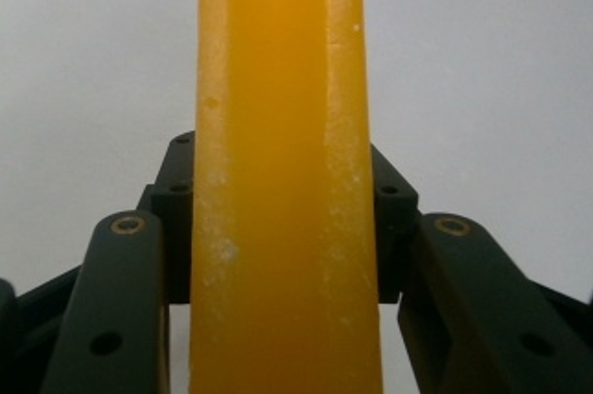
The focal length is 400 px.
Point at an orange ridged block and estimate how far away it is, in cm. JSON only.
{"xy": [286, 339], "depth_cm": 6.8}
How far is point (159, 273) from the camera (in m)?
0.066
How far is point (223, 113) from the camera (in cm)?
7.5
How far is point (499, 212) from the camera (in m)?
0.193
